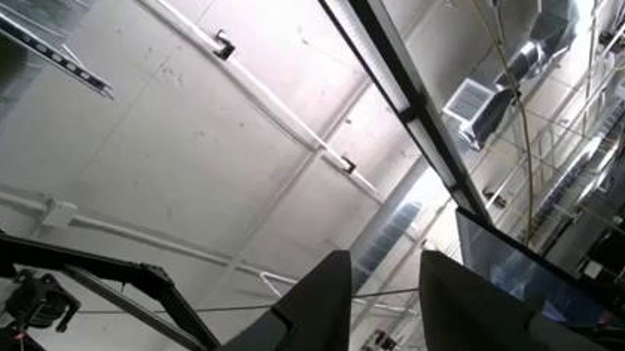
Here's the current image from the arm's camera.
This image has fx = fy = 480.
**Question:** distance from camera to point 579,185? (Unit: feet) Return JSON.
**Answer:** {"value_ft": 18.7}

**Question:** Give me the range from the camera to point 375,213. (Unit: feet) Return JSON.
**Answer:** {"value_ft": 14.3}

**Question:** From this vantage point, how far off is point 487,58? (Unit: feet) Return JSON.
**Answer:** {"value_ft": 13.9}

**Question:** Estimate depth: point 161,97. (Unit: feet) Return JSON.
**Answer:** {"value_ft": 8.2}

